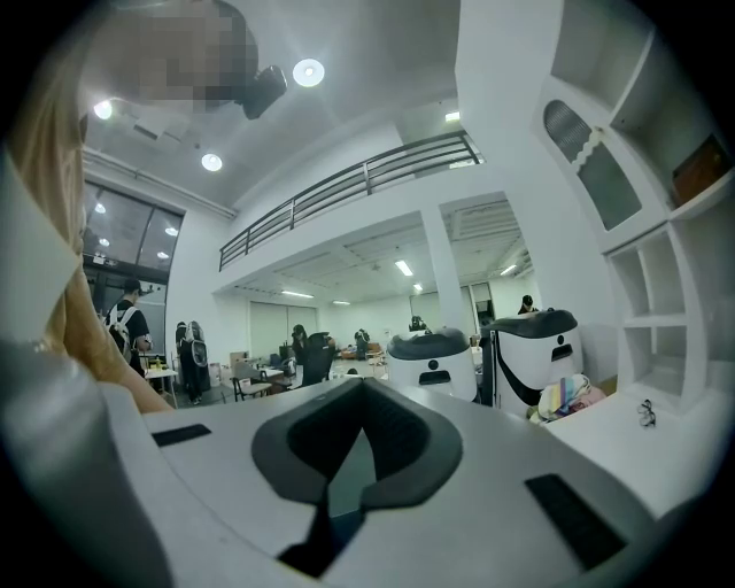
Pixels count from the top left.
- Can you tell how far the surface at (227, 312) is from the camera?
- Roughly 4.458 m from the viewpoint.
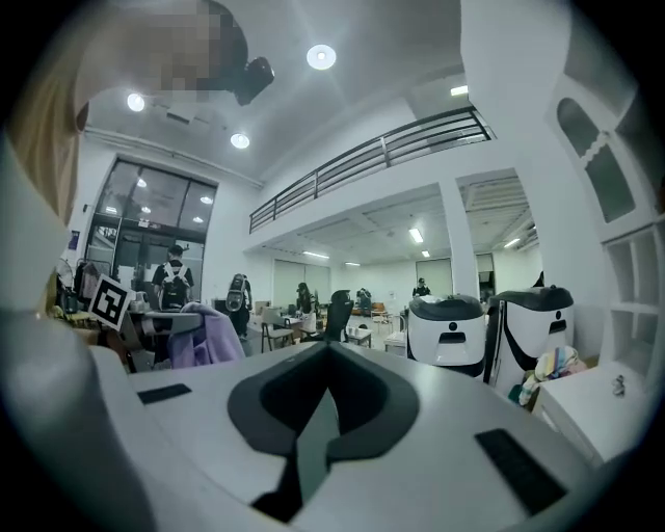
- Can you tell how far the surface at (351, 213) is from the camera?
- Roughly 2.681 m from the viewpoint.
